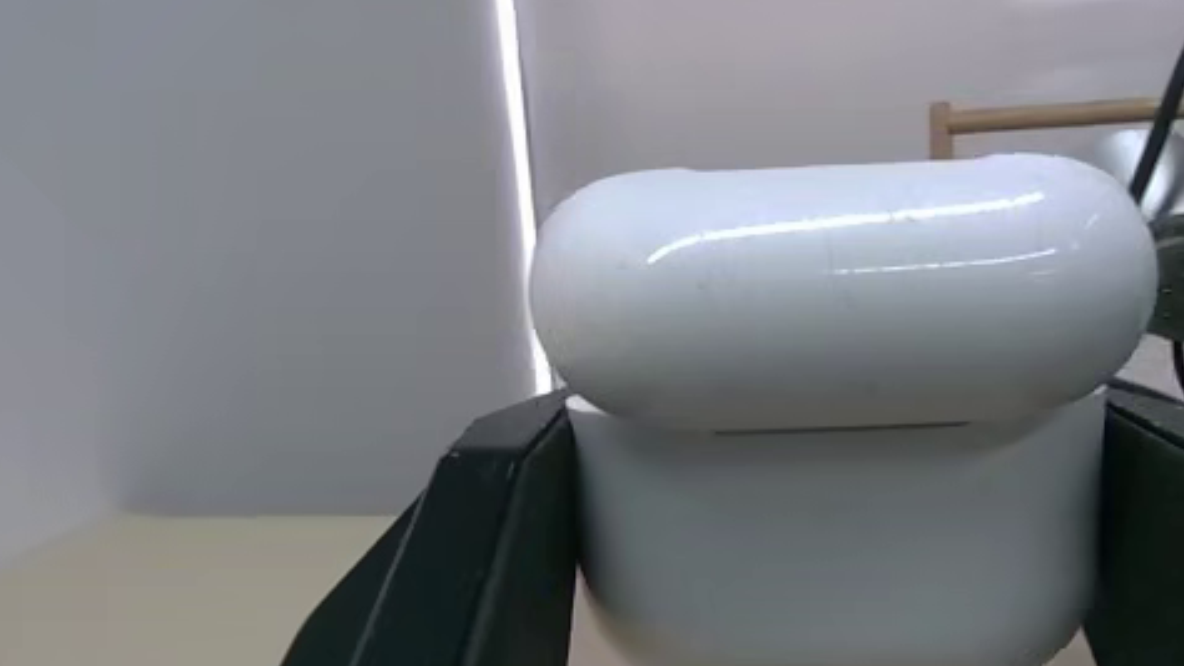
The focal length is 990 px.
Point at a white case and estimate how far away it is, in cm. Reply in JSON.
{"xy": [843, 440], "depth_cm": 8.4}
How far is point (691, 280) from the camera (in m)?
0.073
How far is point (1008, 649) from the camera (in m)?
0.087
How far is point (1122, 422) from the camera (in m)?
0.087
